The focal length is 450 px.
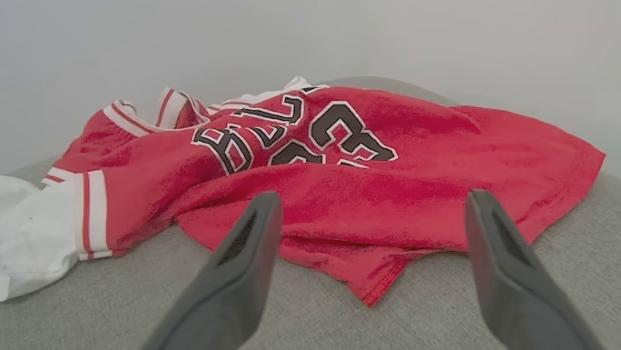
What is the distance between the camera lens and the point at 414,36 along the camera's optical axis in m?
0.650

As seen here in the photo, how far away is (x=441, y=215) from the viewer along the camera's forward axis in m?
0.294

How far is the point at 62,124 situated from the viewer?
87.3cm

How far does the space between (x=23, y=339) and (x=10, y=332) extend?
0.013 metres

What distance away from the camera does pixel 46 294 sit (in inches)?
12.17

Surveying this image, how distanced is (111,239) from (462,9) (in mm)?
483

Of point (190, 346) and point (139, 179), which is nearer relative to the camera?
point (190, 346)

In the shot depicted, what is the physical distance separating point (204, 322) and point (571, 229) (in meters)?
0.302

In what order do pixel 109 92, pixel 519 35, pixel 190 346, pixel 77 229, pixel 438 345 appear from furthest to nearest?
pixel 109 92 → pixel 519 35 → pixel 77 229 → pixel 438 345 → pixel 190 346

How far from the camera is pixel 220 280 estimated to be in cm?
8.4

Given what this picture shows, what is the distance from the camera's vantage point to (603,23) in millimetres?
406

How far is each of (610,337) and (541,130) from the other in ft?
0.719

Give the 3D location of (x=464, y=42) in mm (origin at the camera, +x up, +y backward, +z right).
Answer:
(178, -571, 207)

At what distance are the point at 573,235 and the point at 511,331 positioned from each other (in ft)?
0.858

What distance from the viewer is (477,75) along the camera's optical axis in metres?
0.569

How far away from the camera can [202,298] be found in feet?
0.264

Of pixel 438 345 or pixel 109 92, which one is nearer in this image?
pixel 438 345

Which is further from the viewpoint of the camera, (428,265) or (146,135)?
(146,135)

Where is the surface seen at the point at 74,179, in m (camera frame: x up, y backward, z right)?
(-0.002, -0.354, -0.174)

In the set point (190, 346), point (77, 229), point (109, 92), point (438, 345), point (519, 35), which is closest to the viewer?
point (190, 346)

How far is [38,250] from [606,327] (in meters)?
0.364

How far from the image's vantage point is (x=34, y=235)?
345 millimetres

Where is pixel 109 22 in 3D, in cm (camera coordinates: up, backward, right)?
(26.9, -80.1, -35.3)
